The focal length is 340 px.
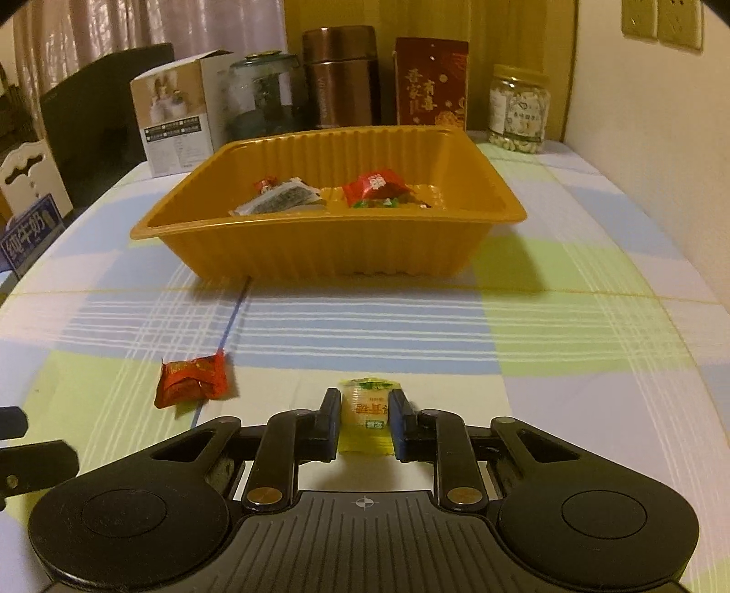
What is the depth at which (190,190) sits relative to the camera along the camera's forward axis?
261 millimetres

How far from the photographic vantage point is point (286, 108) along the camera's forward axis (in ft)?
1.397

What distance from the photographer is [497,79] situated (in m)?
0.399

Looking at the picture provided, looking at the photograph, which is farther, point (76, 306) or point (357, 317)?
point (76, 306)

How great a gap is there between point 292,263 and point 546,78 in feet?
1.555

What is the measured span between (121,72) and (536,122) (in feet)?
2.756

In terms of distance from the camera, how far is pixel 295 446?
81 millimetres

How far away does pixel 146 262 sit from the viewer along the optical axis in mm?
284

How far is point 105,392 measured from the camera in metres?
0.179

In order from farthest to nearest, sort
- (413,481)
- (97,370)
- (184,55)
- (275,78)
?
(184,55)
(275,78)
(97,370)
(413,481)

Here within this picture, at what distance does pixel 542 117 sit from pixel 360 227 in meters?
0.426

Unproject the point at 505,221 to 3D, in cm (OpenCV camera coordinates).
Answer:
(8.1, -5.5, 18.0)

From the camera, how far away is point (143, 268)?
10.89 inches

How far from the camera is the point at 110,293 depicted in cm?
25.3

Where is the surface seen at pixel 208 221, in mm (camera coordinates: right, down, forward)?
(-99, -60, 195)

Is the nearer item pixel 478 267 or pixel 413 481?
pixel 413 481

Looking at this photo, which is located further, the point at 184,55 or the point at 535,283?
the point at 184,55

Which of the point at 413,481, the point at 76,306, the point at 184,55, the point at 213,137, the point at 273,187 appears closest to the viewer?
the point at 413,481

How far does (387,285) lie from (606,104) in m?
0.495

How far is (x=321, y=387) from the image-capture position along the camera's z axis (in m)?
0.182

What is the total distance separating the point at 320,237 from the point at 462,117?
375 millimetres

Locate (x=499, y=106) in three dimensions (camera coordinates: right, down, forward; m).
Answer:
(0.206, -0.319, 0.420)

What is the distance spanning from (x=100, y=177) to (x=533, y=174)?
37.48 inches
